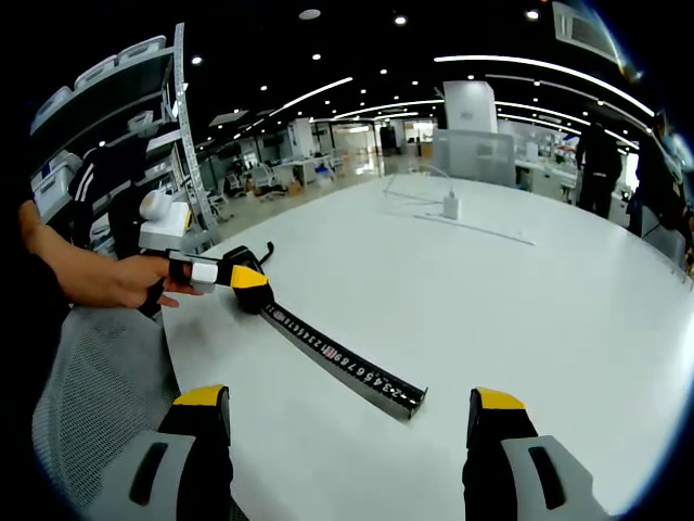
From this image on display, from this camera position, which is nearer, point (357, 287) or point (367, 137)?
point (357, 287)

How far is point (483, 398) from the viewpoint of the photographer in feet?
0.269

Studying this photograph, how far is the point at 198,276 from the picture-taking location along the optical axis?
228mm

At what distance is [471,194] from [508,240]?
36.2cm

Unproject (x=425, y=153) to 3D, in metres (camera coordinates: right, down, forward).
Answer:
(1.843, -2.992, 4.768)

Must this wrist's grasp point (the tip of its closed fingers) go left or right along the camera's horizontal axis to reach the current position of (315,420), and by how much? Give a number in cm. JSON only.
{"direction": "left", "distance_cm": 3.4}

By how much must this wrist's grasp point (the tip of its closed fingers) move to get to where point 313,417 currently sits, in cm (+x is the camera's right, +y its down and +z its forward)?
(-3.5, 6.0, 4.8)

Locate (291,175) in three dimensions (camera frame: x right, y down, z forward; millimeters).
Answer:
(-1180, -2072, 4242)

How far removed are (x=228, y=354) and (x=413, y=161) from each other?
5.470 metres

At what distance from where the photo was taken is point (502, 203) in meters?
0.584

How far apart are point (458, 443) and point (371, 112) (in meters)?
6.157

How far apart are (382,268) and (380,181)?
744 millimetres

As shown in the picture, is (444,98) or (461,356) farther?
(444,98)

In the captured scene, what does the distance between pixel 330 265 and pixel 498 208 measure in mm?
515

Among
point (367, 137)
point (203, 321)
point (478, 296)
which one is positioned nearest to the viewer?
point (478, 296)

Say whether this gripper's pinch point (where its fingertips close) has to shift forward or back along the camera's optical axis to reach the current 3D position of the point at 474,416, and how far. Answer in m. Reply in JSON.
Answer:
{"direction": "back", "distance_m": 0.049}

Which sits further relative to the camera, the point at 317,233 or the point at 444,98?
the point at 444,98

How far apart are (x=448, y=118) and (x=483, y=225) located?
4.699 meters

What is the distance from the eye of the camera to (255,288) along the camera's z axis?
292 millimetres

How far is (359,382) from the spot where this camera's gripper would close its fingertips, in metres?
0.072

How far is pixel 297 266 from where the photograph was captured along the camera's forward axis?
0.401 meters

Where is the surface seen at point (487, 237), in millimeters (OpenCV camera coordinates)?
(282, -82, 405)

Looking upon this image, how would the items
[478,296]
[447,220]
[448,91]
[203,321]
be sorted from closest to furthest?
[478,296]
[203,321]
[447,220]
[448,91]

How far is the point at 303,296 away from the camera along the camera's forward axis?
32.2 centimetres

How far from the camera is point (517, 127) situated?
12.065 ft

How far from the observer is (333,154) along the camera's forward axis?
4703mm

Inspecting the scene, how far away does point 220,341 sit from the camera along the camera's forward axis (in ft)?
0.872
